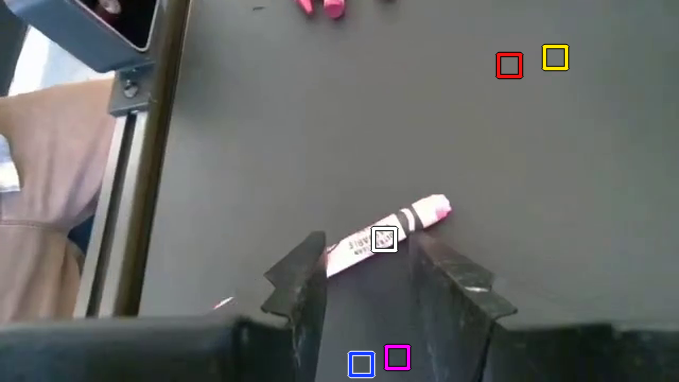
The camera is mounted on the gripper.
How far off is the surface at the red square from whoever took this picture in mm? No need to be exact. I'd estimate 128 mm.
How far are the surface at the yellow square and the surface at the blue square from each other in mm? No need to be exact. Straight line: 126 mm.
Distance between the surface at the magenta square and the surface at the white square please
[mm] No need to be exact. About 36 mm apart.
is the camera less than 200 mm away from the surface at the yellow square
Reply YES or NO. YES
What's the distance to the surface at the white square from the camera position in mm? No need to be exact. It's roughly 114 mm from the lens.
